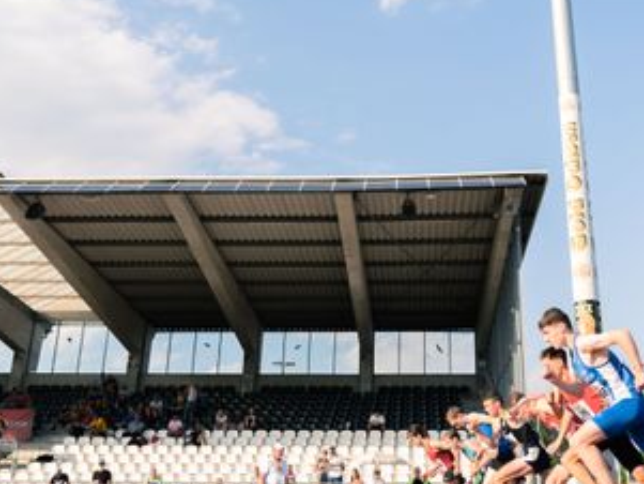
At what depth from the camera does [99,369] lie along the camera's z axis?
133ft

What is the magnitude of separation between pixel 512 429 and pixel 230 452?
1913 centimetres

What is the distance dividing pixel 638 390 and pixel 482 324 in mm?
31703

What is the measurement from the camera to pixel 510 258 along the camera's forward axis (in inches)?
1123

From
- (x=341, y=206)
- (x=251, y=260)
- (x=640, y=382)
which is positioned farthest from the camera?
(x=251, y=260)

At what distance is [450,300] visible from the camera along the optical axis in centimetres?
3658

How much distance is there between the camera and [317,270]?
110ft

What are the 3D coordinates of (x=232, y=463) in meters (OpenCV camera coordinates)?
(-2.84, 7.16, 27.87)

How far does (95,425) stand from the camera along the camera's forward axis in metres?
32.2

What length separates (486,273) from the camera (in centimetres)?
3286

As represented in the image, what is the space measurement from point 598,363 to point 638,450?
38.9 inches

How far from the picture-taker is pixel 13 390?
3972cm

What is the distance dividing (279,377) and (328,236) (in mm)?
11286

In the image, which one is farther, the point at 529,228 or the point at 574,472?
the point at 529,228

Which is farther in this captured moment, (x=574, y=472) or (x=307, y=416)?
(x=307, y=416)

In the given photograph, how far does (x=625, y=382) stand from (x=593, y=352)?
362 millimetres

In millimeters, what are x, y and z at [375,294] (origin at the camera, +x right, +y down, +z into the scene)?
(2378, 2269, 35966)

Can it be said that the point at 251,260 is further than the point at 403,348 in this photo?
No

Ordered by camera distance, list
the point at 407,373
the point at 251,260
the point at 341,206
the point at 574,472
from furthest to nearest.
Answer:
the point at 407,373 > the point at 251,260 > the point at 341,206 > the point at 574,472

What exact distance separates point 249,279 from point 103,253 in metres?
5.79

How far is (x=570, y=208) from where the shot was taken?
21.9 m

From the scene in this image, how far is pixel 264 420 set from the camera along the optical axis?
1381 inches

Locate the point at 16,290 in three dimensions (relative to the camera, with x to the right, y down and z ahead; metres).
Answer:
(-13.30, 2.02, 38.04)
